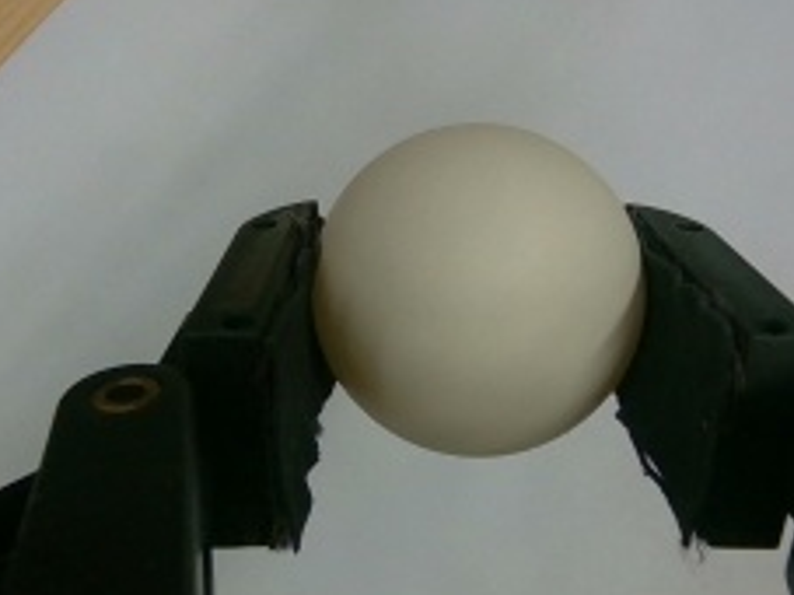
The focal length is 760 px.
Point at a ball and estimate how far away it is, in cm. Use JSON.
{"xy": [477, 299], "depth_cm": 8.4}
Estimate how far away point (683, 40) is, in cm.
27.6
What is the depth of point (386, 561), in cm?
23.8
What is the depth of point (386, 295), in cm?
8.7
